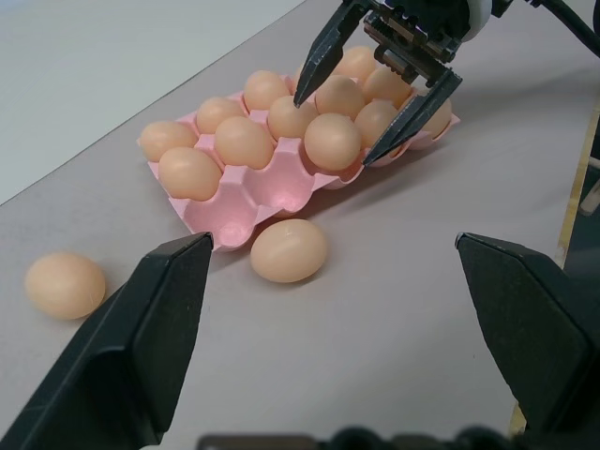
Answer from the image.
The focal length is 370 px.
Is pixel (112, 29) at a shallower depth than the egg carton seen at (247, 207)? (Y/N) N
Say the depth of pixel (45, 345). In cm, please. 21.5 centimeters
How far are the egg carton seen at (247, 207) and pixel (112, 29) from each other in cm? 39.2 centimeters
